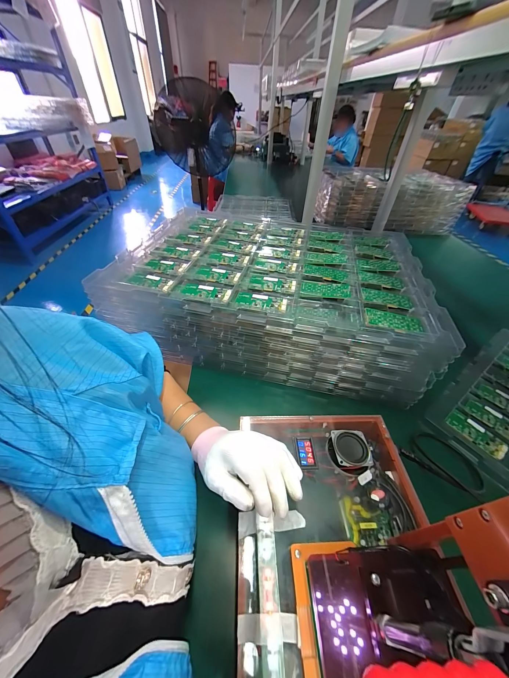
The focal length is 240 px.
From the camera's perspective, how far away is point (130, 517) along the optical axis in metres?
0.176

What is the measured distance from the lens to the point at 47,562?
0.140 m

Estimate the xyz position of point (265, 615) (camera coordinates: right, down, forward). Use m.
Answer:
(0.010, 0.253, 0.218)

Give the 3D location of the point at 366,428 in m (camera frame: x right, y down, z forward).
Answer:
(0.182, 0.146, 0.388)

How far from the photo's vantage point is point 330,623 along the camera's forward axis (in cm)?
22.5

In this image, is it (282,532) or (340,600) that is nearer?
(340,600)

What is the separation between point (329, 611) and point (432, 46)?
0.791 metres

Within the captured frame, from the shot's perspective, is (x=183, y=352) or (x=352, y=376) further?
(x=183, y=352)

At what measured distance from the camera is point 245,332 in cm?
44.3

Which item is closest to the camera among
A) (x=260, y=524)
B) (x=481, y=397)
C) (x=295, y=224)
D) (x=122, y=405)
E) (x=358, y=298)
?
(x=122, y=405)

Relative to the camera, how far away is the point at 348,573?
25.0 cm

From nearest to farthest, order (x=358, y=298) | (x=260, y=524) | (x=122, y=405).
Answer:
(x=122, y=405) < (x=260, y=524) < (x=358, y=298)

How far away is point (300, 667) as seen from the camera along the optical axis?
8.44 inches

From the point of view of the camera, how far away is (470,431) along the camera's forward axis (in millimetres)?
464

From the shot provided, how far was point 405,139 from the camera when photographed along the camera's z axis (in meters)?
1.048

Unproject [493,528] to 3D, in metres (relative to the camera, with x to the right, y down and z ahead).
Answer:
(0.153, 0.122, 0.153)

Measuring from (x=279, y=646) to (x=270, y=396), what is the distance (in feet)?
1.226

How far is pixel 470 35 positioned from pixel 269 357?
1.794ft

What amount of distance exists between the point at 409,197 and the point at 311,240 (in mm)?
787

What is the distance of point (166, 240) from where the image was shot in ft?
2.009

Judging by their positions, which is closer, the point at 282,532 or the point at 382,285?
the point at 282,532

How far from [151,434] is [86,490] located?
0.081 meters

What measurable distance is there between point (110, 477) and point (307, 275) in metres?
0.461
